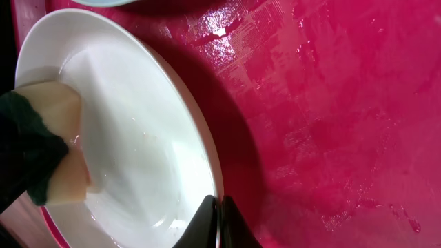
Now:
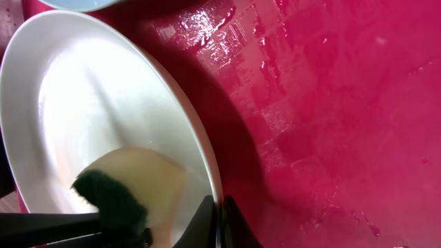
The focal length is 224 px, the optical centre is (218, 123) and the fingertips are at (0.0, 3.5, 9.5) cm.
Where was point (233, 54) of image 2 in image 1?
[268, 36]
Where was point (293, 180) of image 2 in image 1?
[325, 171]
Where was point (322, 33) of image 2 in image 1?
[371, 12]
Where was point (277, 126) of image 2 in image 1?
[312, 113]
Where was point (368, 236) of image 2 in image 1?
[405, 232]
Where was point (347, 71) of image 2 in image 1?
[396, 54]
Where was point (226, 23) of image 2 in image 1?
[262, 3]
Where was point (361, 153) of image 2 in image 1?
[405, 143]
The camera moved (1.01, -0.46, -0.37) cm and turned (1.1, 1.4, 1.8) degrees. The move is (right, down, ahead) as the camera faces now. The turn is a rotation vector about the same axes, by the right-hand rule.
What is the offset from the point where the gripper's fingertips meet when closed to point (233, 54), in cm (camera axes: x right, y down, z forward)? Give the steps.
Match in image 1: (268, 36)
Lens distortion: small
With the camera's turn undone = (268, 36) rotated by (-1.1, -1.4, -1.8) degrees = (259, 40)
Parallax in x = 259 − 233 = 26 px
Pixels from centre = 259 − 218 = 41 px
Depth = (focal length × move right − pixels from centre × move ahead) / parallax = (224 × 1.01 − 41 × (-0.37)) / 26 = (226.24 − (-15.17)) / 26 = 241.41 / 26 = 9.3 cm
Right of the camera = (x − centre x) × depth / focal length = (233 − 218) × 9.3 / 224 = 0.6 cm
Down from the camera = (y − centre y) × depth / focal length = (54 − 123) × 9.3 / 224 = -2.9 cm
Offset = (right, down, depth) − fingertips = (0.6, -2.9, 9.3) − (0.0, 3.5, 9.5) = (0.6, -6.4, -0.2) cm
Is that point where the fingertips would close? no
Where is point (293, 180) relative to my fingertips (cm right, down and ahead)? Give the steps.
Match in image 1: (325, 171)
Lens distortion: small
With the camera's turn undone = (325, 171) rotated by (-1.1, -1.4, -1.8) degrees = (320, 172)
Parallax in x = 320 − 293 = 27 px
Pixels from centre = 320 − 218 = 102 px
Depth = (focal length × move right − pixels from centre × move ahead) / parallax = (224 × 1.01 − 102 × (-0.37)) / 27 = (226.24 − (-37.74)) / 27 = 263.98 / 27 = 9.8 cm
Right of the camera = (x − centre x) × depth / focal length = (293 − 218) × 9.8 / 224 = 3.3 cm
Down from the camera = (y − centre y) × depth / focal length = (180 − 123) × 9.8 / 224 = 2.5 cm
Offset = (right, down, depth) − fingertips = (3.3, 2.5, 9.8) − (0.0, 3.5, 9.5) = (3.3, -1.0, 0.3) cm
Is that point where the fingertips would close? maybe
